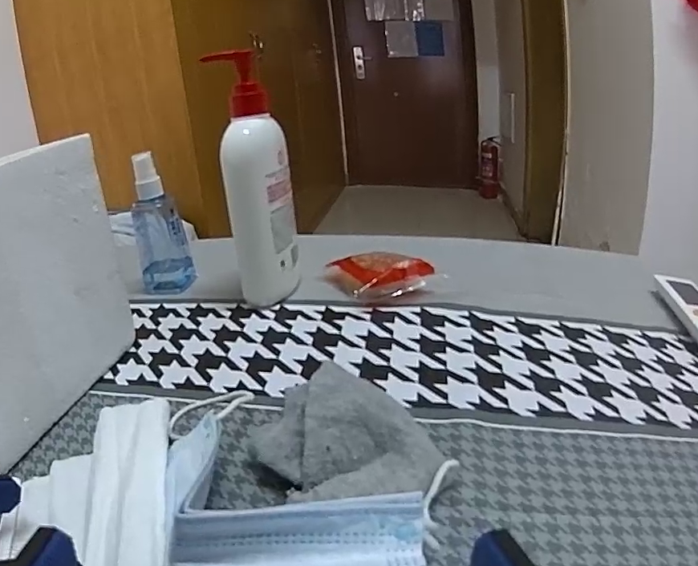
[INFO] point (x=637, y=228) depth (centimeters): 119.5
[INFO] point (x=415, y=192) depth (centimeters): 369.0
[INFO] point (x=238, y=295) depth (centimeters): 40.4
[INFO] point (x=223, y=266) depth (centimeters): 46.7
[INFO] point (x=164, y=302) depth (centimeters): 40.1
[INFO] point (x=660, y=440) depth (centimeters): 22.9
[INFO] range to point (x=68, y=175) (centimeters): 26.4
